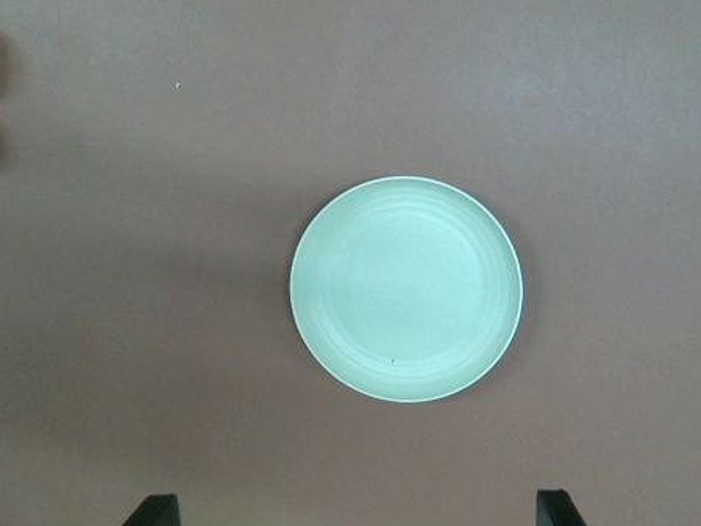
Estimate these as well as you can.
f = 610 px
1. what is distance of the surface at x=206, y=81 to the camera
[m] Digits only.
0.599
2. The surface at x=664, y=489 to the surface at x=352, y=147, how far, in m? Digits only.
0.478
3. Give me the range from the camera to the surface at x=209, y=47. [m] Digits only.
0.591
4. From the surface at x=234, y=39, how far is the surface at x=209, y=47, in m? Digits only.
0.026
5. What distance separates the surface at x=364, y=425 from the camera, in m? Digits only.
0.644
6. What depth does the camera see the surface at x=352, y=147 at, in m? Digits only.
0.586
7. How far back from the lens is the surface at x=664, y=489, in m? Digits only.
0.599
8. what is distance between the surface at x=459, y=297 and the surface at x=364, y=425
[m] Digits only.
0.176
